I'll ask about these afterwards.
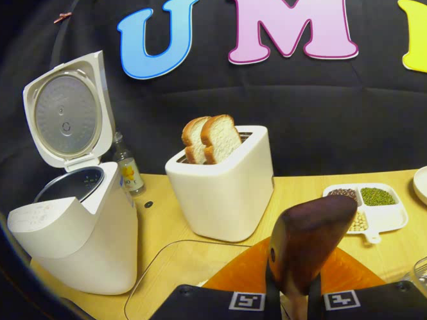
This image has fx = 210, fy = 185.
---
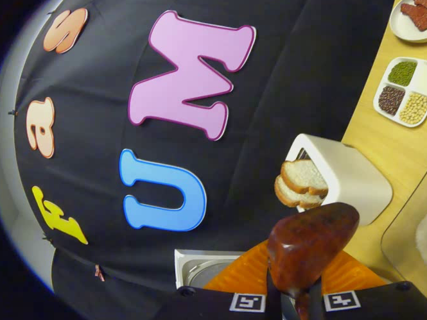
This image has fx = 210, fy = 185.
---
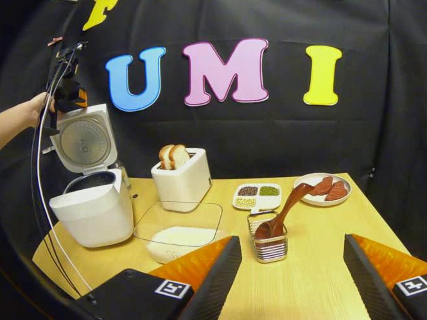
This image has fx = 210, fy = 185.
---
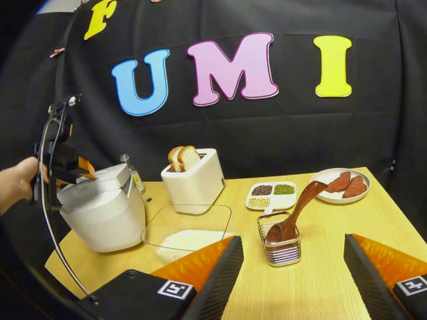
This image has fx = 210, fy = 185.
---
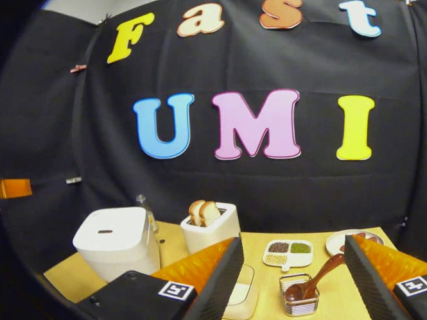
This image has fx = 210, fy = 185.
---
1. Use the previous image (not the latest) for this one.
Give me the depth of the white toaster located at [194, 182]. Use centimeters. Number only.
61
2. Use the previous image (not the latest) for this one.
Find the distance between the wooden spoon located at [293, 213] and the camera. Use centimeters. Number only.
36
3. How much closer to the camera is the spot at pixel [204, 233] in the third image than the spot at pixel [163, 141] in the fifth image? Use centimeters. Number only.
40
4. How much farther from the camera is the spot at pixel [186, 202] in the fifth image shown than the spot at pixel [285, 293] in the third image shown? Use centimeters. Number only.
64
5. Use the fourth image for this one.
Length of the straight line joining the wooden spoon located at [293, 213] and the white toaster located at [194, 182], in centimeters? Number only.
32
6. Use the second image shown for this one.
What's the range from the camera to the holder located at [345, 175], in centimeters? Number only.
27
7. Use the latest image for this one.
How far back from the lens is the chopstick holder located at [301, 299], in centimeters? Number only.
31
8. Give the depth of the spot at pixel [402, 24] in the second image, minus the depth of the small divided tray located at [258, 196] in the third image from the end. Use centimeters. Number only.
-44
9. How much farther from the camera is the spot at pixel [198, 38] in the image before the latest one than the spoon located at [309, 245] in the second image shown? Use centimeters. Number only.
66
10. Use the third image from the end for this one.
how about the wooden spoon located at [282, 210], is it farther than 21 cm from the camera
Yes
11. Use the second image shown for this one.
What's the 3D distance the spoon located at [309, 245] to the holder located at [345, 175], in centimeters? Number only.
26
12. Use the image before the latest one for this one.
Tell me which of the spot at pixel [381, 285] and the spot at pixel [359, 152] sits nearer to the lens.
spot at pixel [381, 285]
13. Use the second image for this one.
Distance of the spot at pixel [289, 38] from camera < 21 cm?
No
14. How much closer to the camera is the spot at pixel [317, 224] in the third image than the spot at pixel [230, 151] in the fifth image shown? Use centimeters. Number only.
37
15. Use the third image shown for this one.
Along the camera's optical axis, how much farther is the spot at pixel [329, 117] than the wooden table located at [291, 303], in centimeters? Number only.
50
